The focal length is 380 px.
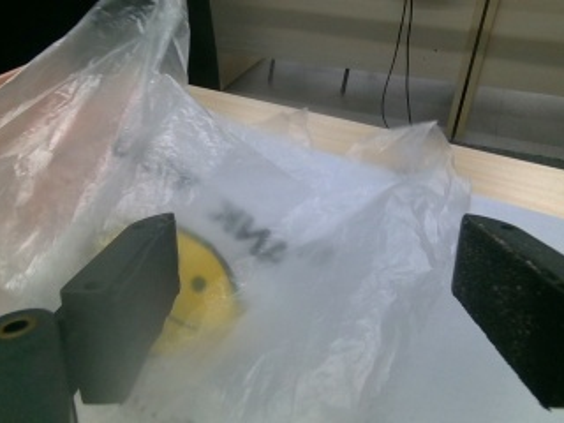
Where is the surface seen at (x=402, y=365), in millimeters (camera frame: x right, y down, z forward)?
(77, 98, 243)

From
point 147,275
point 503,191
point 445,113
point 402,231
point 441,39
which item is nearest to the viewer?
point 147,275

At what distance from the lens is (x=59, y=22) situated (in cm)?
107.6

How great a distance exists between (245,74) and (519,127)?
1367 mm

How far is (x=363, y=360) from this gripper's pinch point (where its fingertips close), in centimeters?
16.3

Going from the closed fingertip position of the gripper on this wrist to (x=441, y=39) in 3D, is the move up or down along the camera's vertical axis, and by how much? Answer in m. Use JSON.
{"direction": "up", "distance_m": 0.590}

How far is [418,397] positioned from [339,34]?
4.758ft

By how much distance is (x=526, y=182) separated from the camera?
0.39 meters

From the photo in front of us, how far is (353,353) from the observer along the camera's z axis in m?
0.25

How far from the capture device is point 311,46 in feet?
5.04

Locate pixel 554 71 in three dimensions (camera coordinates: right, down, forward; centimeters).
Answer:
(86.6, -44.6, 120.9)

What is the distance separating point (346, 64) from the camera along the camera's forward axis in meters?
1.51

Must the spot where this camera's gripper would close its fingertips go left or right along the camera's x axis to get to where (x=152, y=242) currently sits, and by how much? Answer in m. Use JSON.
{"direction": "left", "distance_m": 0.037}

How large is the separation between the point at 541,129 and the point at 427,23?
645 mm

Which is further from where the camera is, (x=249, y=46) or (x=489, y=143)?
(x=249, y=46)

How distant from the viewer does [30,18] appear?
39.95 inches

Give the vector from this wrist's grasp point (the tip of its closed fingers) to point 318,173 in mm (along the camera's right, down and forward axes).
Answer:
(25, -42, 247)

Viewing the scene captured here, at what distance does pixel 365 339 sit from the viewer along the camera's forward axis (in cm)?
25.1

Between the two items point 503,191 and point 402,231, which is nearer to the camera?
point 402,231

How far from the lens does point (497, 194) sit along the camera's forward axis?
0.38 m

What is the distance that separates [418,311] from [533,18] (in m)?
1.28

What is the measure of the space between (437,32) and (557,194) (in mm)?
1115

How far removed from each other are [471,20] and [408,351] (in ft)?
4.29

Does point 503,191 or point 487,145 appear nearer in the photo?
point 503,191

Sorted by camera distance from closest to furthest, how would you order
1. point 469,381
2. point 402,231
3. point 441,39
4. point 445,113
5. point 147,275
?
point 147,275
point 469,381
point 402,231
point 441,39
point 445,113

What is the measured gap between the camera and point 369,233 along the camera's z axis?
0.986ft

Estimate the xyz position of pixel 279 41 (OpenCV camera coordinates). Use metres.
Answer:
(-0.011, -0.710, 1.593)
